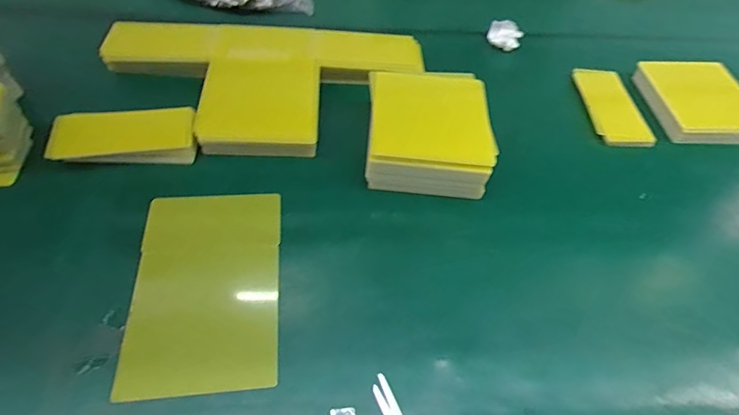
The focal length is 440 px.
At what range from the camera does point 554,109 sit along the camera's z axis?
0.643 metres

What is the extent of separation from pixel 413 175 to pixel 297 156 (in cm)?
14.7

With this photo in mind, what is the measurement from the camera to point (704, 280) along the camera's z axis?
478 mm

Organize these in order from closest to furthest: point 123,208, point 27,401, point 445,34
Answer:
point 27,401 → point 123,208 → point 445,34

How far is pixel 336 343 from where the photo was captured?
0.402 meters

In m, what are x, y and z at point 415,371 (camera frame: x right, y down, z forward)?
(0.042, 0.148, 0.395)

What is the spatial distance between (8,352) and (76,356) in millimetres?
57

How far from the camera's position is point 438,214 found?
1.666 feet

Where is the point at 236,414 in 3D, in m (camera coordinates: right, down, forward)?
(-0.110, 0.171, 0.360)

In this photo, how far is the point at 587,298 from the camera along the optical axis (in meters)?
0.448

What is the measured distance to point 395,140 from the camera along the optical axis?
51.1cm

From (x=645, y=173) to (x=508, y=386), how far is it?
1.166 feet

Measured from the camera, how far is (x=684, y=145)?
60.2 centimetres

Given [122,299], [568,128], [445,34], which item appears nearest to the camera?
[122,299]

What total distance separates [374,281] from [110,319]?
245mm

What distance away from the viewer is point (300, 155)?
54.0 cm

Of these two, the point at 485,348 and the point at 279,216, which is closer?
the point at 485,348

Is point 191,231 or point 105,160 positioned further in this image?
point 105,160

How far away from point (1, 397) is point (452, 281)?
15.68 inches

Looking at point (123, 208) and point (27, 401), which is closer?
point (27, 401)

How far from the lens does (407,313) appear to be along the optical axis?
1.402 ft

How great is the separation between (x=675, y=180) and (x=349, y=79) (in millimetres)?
454

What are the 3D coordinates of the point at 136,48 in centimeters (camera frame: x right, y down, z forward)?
(-33.2, -22.7, 62.5)
